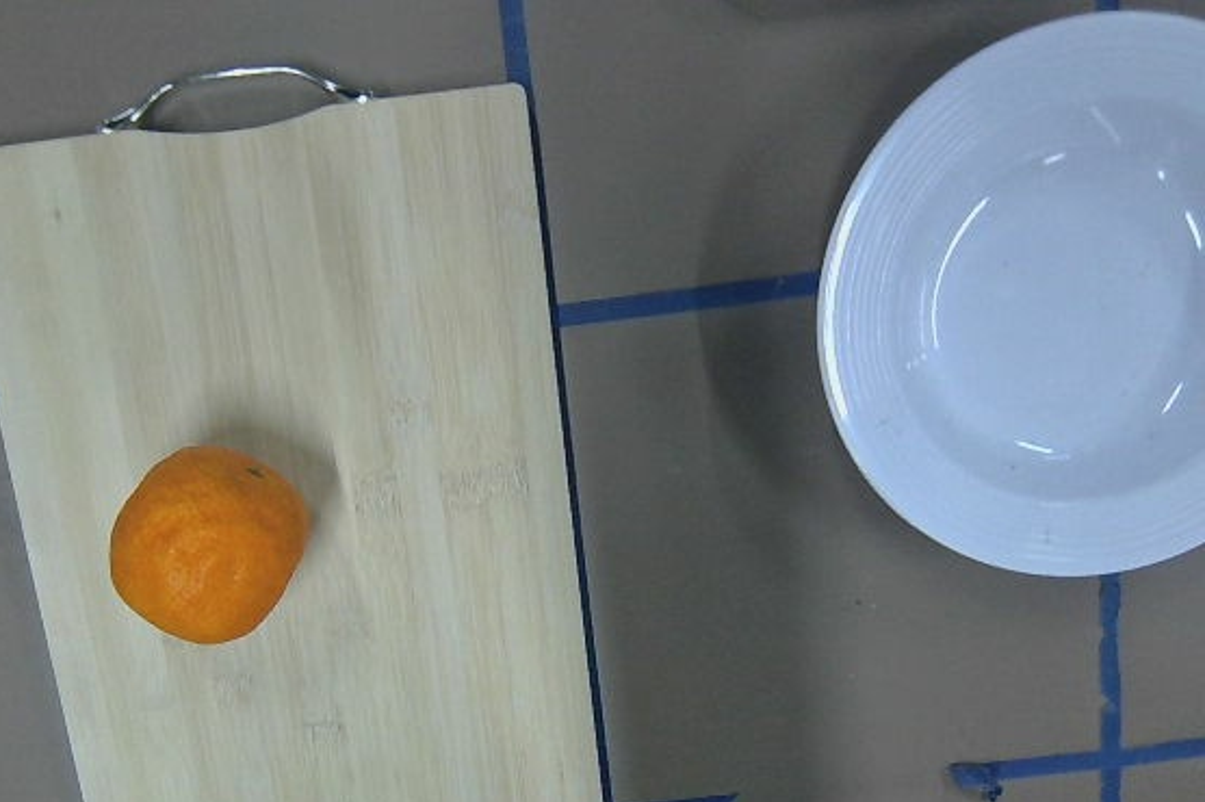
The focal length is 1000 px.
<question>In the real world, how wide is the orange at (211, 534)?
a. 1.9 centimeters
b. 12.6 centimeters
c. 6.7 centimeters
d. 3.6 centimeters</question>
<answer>c.</answer>
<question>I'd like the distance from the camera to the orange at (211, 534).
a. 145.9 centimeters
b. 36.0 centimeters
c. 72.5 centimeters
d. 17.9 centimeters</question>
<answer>b.</answer>
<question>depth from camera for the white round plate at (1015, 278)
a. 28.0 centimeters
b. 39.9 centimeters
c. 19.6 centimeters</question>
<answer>b.</answer>
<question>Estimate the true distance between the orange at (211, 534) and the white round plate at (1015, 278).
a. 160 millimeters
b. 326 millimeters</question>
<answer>b.</answer>
